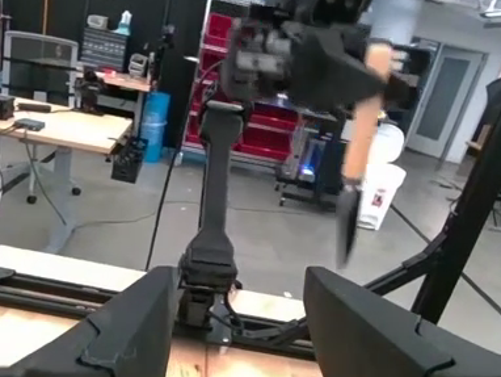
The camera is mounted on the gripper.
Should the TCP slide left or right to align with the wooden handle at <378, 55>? right
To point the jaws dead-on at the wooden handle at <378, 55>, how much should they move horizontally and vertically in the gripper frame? right: 11.1 cm, up: 5.9 cm
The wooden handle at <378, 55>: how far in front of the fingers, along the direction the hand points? about 21.8 cm
